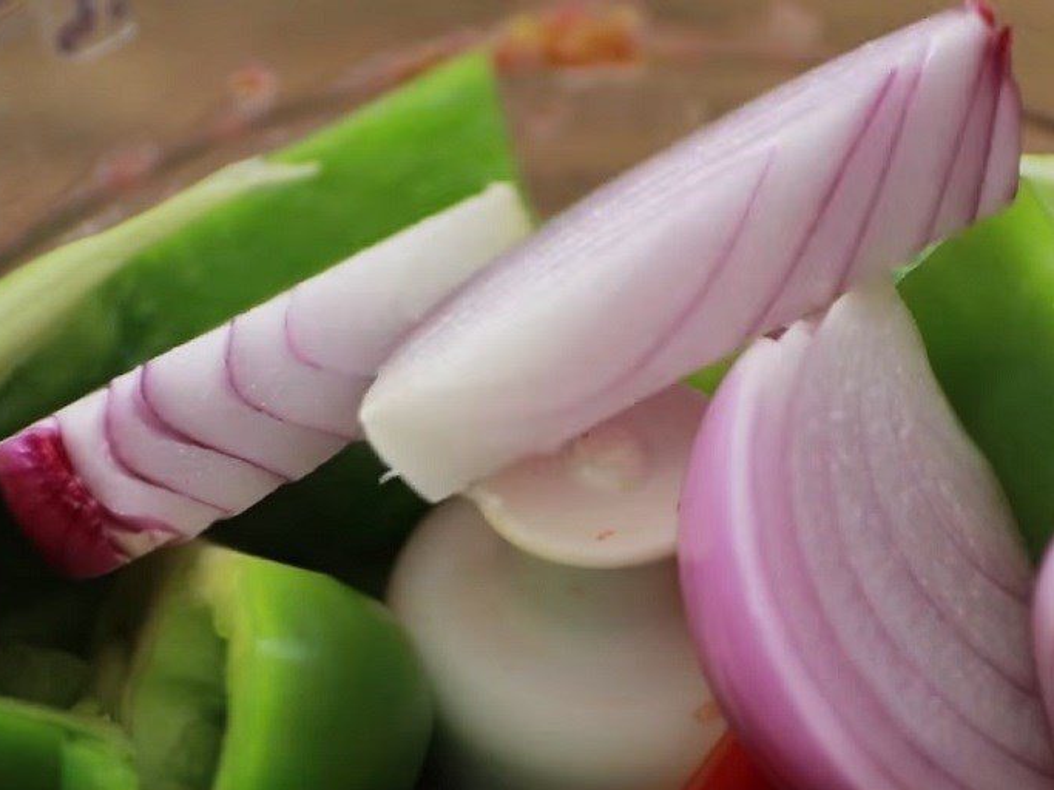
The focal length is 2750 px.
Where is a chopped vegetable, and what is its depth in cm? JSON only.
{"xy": [190, 259], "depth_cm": 28.2}
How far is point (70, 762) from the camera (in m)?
0.24
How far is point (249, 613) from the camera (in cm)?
24.5
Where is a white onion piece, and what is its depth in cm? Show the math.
Position in the image: (236, 401)
Edge pixels: (33, 536), (523, 212)
Size in the image = sqrt((523 - 33)^2 + (536 - 212)^2) = 587 px
Actual size ≈ 5.5 cm
Depth = focal length * actual size / size in the image = 2750 * 5.5 / 587 = 25.8 cm
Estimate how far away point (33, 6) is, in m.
0.33
